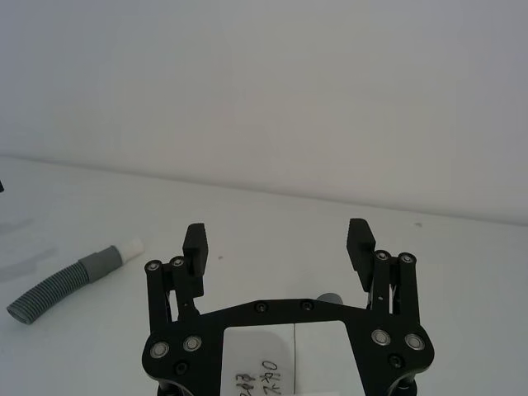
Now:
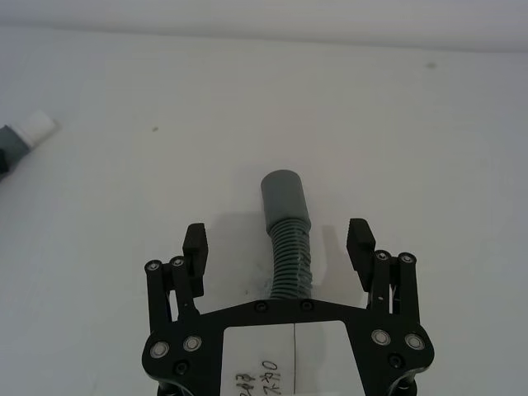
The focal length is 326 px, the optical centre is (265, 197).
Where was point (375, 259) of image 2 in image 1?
on the gripper
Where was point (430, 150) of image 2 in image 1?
[426, 287]
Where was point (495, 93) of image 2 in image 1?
[464, 248]
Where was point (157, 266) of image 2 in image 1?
on the gripper
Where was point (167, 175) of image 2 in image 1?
[234, 293]
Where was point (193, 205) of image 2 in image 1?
hidden
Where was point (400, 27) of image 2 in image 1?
[392, 196]
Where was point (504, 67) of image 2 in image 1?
[467, 230]
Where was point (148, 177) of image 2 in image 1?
[219, 294]
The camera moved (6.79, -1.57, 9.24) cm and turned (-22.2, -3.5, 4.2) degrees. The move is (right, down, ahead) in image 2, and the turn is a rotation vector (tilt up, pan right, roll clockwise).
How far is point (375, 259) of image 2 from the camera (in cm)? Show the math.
Same point in image 1: it moves with the camera, so can't triangulate
Depth by eye ≈ 15.0 cm
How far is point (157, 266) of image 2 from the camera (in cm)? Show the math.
Same point in image 1: it moves with the camera, so can't triangulate
Depth by eye ≈ 14.8 cm
